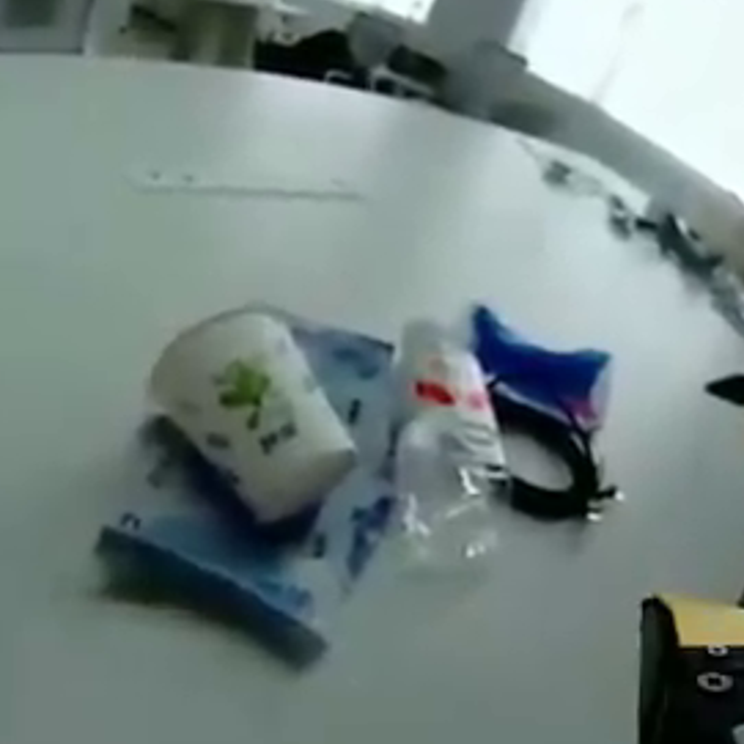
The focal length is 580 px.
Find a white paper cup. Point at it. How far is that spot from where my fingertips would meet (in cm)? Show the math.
Where the fingertips would meet: at (281, 588), depth ≈ 12.4 cm
White paper cup: at (231, 380), depth ≈ 24.5 cm
Ahead = object depth − fingertip depth = 24.5 − 12.4 = 12.1 cm
Right of the fingertips ≈ -2.3 cm
Down from the fingertips ≈ -4.3 cm
Total distance = √(ahead² + right² + down²) = √(12.1² + (-2.3)² + (-4.3)²) = 13.0 cm
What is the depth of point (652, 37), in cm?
194.9
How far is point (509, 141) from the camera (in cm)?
141.4
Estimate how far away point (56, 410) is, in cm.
29.0
